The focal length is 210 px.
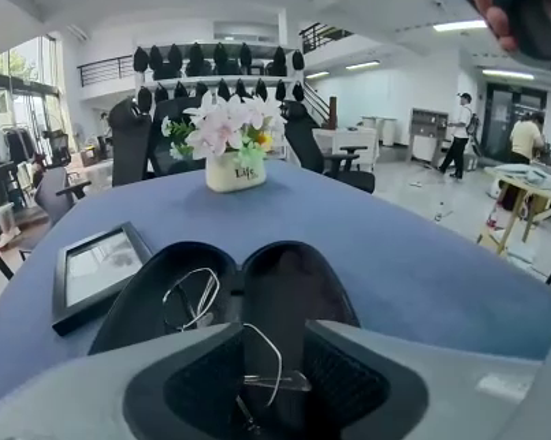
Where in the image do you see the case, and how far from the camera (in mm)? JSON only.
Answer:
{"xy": [298, 286], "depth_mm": 172}

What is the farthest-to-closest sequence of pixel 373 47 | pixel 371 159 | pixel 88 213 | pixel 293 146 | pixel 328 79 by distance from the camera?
pixel 328 79 → pixel 373 47 → pixel 371 159 → pixel 293 146 → pixel 88 213

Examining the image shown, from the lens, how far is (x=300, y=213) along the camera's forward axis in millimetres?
317

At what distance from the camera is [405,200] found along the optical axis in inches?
95.65

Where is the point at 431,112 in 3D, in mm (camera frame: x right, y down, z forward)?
(3514, -2441, 3695)

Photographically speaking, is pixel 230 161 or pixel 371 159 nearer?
pixel 230 161

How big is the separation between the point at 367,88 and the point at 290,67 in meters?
3.959

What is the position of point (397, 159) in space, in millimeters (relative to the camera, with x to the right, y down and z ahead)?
(3006, -1514, 4563)

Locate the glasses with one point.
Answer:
(197, 294)

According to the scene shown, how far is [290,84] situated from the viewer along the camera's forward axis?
2.389 meters

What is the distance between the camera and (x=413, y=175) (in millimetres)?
3389

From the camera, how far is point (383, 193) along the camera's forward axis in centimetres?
266.3

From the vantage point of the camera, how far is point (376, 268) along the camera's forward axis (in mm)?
199

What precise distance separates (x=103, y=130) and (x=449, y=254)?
905.3 cm

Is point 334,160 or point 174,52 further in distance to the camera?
point 174,52

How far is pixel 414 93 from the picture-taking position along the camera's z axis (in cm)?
409.5

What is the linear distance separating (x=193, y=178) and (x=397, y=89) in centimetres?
613.2

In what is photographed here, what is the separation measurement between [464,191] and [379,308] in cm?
394.3

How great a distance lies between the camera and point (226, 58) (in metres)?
1.979
